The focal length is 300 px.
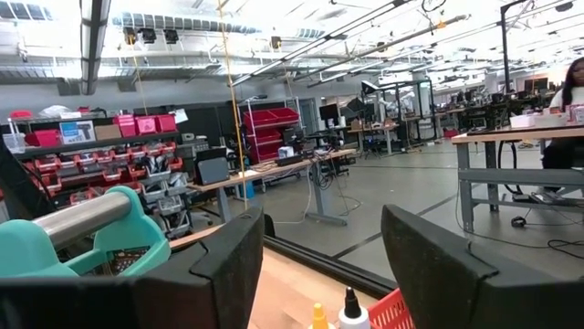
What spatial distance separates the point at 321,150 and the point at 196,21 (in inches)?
92.62

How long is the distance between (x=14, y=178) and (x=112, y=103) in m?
4.626

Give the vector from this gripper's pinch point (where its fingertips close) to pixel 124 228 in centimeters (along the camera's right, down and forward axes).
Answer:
(-16.4, 3.9, 15.6)

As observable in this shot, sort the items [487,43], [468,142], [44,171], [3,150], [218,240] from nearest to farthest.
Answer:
[218,240] < [3,150] < [44,171] < [468,142] < [487,43]

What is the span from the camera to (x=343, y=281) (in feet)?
1.629

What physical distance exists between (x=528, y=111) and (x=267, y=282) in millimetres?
2584

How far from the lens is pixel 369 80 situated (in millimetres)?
5760

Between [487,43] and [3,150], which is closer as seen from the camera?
[3,150]

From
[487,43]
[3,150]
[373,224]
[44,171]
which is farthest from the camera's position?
[487,43]

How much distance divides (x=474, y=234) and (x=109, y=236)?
9.020ft

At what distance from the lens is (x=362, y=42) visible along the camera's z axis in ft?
17.494

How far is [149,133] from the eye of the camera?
2.127 meters

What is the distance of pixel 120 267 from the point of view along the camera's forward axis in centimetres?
26.6

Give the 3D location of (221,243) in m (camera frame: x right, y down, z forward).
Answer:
(-0.018, 0.019, 0.073)

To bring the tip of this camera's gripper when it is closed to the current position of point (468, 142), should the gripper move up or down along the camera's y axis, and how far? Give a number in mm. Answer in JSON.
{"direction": "up", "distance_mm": 205}

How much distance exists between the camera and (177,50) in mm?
4361

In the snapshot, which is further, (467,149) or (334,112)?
(334,112)

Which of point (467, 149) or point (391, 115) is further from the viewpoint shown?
point (391, 115)

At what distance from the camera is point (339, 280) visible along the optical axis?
502mm

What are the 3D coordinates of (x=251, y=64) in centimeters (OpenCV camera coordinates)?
(-74.5, -179.2, 521.9)

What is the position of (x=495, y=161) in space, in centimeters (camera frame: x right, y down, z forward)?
(180.9, -4.0, 262.3)

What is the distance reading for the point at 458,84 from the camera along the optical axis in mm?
5401

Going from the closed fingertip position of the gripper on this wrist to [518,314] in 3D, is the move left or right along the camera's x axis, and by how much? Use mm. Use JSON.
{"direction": "right", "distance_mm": 27}

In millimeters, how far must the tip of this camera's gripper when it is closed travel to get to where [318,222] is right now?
3272

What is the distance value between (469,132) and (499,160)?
510 millimetres

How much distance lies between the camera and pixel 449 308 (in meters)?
0.067

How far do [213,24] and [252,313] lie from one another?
13.525ft
